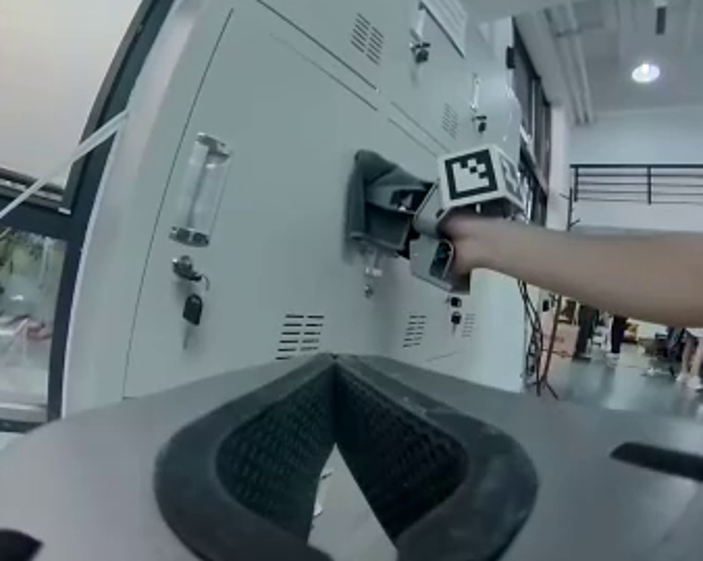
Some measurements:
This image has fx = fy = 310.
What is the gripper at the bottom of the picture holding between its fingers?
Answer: It isn't holding anything; there is nothing between its fingers.
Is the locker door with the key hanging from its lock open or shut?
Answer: The locker door is shut.
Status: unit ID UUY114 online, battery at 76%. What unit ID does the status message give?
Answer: UUY114
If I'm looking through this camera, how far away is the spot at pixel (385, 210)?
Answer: 40.1 cm.
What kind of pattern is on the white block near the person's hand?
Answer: A black-and-white square marker pattern
